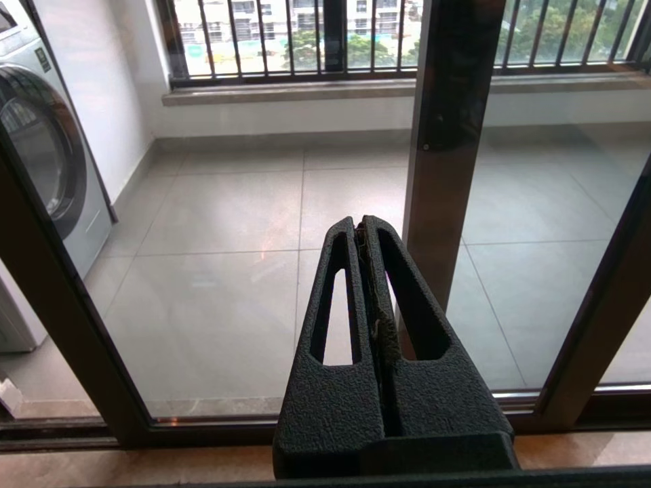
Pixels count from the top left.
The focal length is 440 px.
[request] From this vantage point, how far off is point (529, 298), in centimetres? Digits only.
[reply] 77.1
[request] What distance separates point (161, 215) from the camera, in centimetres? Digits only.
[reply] 67.0
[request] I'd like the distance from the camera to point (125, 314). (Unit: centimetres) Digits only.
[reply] 79.9
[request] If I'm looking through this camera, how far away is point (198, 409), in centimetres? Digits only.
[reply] 102.4
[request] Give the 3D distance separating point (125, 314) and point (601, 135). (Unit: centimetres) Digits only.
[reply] 82.1
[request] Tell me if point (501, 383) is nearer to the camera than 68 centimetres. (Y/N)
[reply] N.
